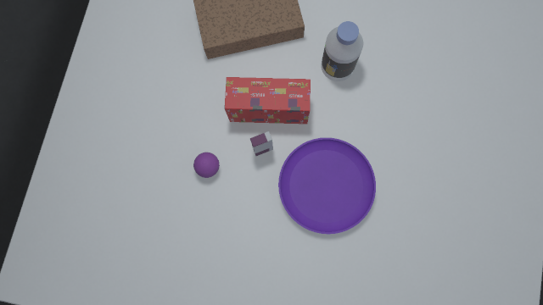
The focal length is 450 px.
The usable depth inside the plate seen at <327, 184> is 1.3cm.
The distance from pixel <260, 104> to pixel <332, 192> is 17.6cm.
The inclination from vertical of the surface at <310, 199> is 90°.
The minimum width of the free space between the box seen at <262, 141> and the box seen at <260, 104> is 3.1cm.
